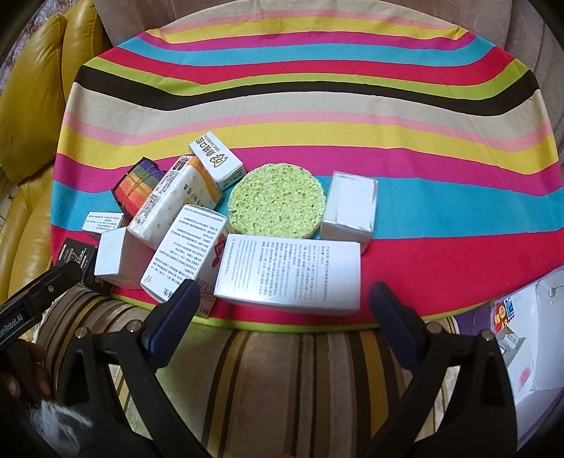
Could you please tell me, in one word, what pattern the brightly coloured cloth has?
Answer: Striped
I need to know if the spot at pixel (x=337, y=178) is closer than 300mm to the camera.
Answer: yes
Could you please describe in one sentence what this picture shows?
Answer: Two dark gripper fingers reach towards a group of mostly white boxes and a round green object on a colourful cloth.
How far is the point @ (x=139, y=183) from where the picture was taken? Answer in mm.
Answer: Roughly 174mm from the viewpoint.
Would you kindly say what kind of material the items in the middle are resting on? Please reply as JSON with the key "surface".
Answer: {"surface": "cloth"}
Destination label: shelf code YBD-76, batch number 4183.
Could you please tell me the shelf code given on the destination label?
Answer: The shelf code is YBD-76.
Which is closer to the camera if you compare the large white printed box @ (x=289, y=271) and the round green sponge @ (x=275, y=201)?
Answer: The large white printed box is closest.
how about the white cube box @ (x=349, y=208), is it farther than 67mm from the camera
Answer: yes
